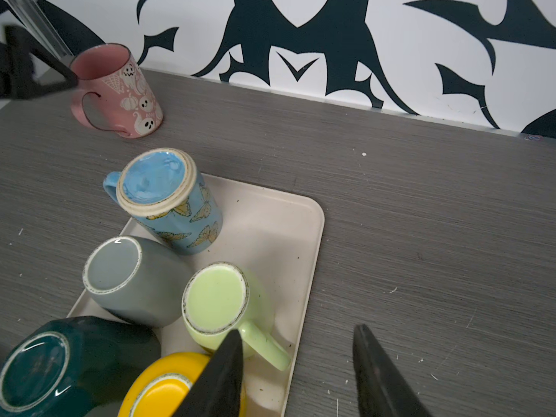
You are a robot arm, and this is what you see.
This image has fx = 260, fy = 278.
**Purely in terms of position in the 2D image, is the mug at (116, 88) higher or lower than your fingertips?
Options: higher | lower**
higher

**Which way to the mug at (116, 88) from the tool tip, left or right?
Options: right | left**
left

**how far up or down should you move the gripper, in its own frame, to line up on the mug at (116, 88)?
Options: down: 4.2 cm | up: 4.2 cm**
up: 4.2 cm

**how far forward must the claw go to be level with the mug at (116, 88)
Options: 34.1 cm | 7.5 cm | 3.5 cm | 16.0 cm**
34.1 cm

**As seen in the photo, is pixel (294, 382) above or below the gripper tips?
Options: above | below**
below

